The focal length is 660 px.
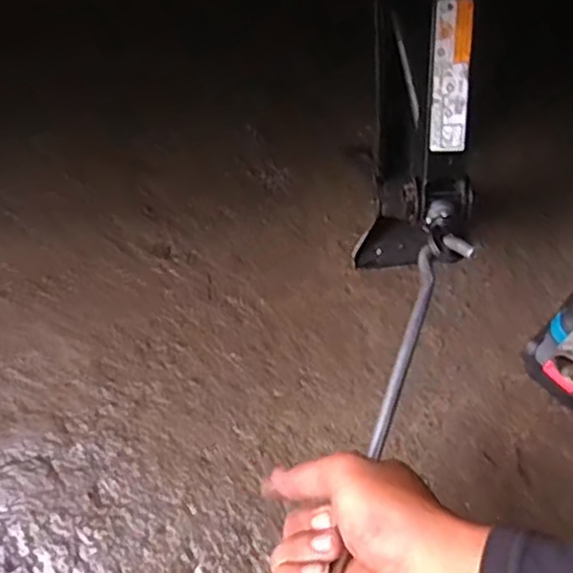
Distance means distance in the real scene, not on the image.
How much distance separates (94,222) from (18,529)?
0.900 ft

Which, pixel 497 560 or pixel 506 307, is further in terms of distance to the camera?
pixel 506 307

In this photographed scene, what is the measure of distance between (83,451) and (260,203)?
26.8 cm

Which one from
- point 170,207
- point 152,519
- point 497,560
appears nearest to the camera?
point 497,560

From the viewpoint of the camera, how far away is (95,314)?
60.6cm

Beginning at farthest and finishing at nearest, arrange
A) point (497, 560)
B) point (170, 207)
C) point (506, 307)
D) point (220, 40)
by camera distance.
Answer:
point (220, 40), point (170, 207), point (506, 307), point (497, 560)

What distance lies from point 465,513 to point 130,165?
1.469ft

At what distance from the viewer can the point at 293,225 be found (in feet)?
2.083

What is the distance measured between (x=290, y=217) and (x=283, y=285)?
0.234ft

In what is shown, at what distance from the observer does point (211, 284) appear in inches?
24.07

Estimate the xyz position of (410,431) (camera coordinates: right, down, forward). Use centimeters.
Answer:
(10.4, 12.0, 53.9)

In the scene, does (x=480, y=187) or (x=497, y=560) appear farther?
(x=480, y=187)

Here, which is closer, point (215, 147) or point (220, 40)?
point (215, 147)

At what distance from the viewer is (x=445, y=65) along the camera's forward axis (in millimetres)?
412

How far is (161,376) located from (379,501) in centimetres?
31.0

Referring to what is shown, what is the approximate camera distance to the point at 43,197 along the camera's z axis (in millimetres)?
669

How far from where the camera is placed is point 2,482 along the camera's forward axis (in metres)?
0.546

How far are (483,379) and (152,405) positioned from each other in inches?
11.05

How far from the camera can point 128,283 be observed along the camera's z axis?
0.618 metres

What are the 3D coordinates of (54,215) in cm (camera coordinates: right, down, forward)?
(-21.4, -6.5, 65.7)

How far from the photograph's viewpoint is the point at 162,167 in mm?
669

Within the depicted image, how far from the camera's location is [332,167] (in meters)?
0.663

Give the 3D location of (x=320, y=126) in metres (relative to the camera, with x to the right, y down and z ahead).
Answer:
(0.037, -0.165, 0.697)
